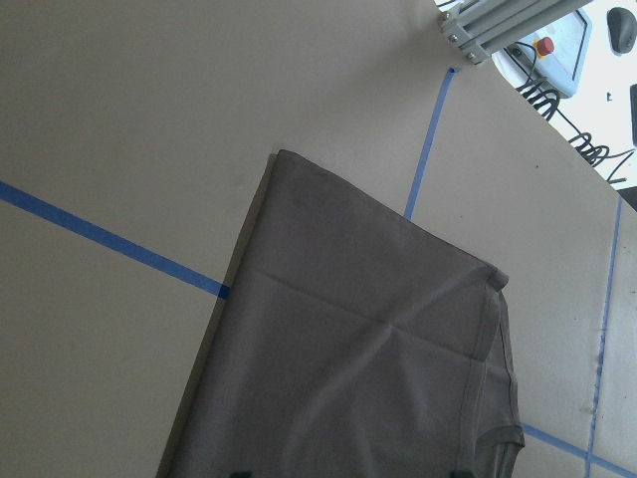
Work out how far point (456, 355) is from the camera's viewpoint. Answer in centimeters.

48.7 centimeters

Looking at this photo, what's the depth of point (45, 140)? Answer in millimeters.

302 millimeters

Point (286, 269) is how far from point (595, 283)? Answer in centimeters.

51.0 centimeters

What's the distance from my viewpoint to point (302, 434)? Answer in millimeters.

377 millimeters

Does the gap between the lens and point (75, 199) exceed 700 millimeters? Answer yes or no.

no

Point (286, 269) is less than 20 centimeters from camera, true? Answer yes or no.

no

